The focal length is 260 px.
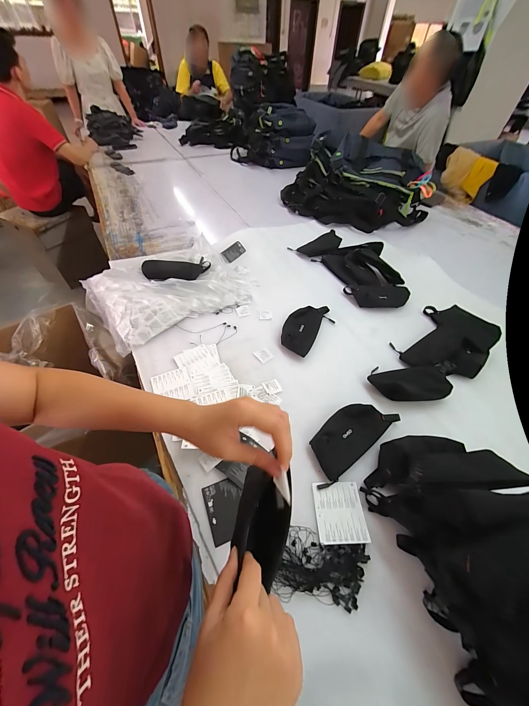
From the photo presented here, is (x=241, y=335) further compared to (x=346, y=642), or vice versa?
(x=241, y=335)

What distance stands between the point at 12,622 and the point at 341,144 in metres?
1.810

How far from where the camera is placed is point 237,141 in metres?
1.923

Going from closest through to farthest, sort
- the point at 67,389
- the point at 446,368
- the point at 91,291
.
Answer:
1. the point at 67,389
2. the point at 446,368
3. the point at 91,291

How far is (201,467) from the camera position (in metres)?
0.516

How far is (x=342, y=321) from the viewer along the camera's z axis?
815 millimetres

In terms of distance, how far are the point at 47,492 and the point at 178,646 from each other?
0.812ft

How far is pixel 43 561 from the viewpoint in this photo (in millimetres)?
175

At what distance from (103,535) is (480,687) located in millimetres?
529

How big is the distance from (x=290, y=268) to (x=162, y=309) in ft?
1.706

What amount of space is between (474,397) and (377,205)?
95.1cm

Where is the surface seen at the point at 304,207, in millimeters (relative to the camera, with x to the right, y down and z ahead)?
(203, -741, 1311)

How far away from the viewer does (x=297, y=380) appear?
0.662 meters

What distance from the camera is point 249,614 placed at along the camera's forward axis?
18.9 cm

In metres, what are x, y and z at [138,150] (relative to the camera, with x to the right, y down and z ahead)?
(-0.932, -1.495, 1.899)

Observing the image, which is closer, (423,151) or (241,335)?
(241,335)

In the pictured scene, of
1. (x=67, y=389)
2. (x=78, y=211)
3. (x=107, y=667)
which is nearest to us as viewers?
(x=107, y=667)

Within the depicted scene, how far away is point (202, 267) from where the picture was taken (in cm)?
90.0

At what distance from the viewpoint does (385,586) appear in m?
0.418

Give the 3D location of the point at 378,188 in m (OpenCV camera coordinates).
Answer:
(0.533, -0.770, 1.203)

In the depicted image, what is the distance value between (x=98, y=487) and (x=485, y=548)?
481 millimetres

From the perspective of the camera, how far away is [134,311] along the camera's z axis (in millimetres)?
711

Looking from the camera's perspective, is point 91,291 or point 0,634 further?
point 91,291
